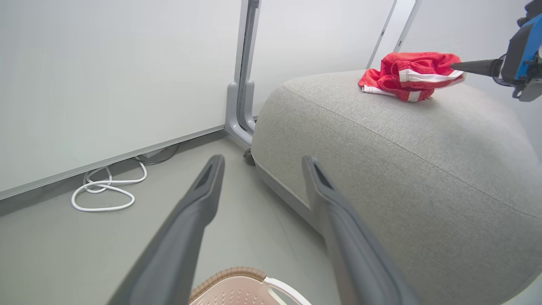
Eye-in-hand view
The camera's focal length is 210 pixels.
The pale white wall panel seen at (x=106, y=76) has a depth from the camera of 44.3 cm.
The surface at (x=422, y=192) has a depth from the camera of 29.9 cm.
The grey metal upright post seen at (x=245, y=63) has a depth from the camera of 70.7 cm.
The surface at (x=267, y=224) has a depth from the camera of 55.5 cm.
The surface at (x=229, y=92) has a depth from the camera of 71.6 cm.
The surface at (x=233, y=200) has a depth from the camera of 60.1 cm.
